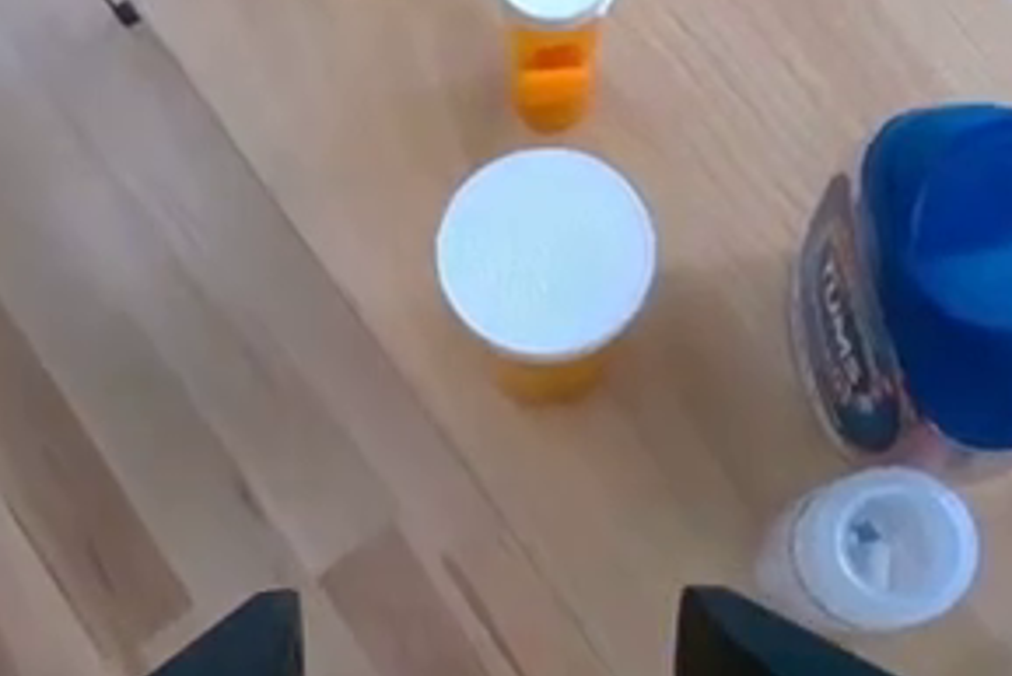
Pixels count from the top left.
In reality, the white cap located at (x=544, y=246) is 44 millimeters wide.
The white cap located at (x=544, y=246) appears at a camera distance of 236 millimeters.
